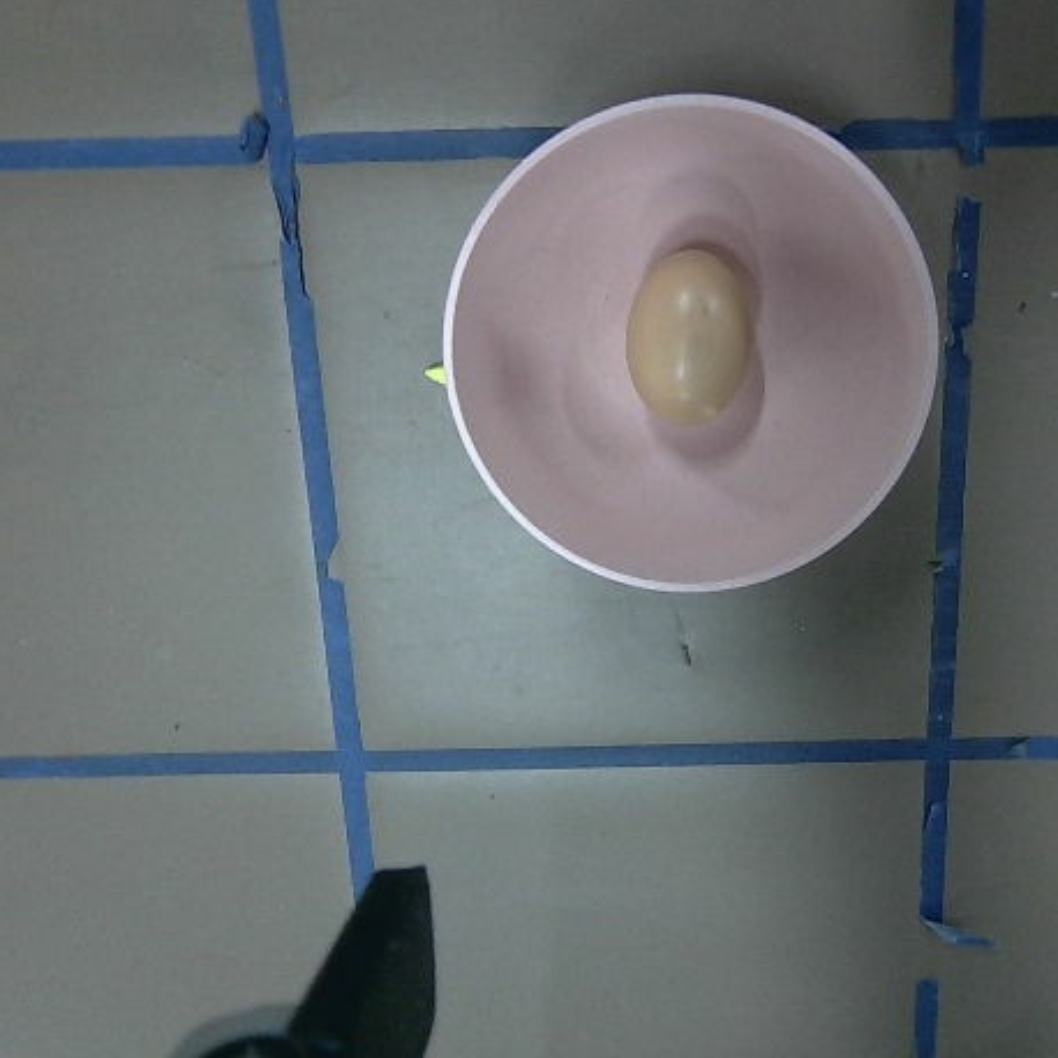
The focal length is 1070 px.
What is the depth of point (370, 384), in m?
0.393
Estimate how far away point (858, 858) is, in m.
0.450
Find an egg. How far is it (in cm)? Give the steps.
Pixel: (689, 340)
Edges: (689, 250), (689, 423)
Size in pixels = 423 - 250 = 173 px
Actual size ≈ 5.8 cm
Distance from the camera = focal length * actual size / size in pixels = 1070 * 5.8 / 173 = 35.9 cm
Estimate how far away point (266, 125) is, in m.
0.367
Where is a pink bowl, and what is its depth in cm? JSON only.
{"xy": [731, 502], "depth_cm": 38.0}
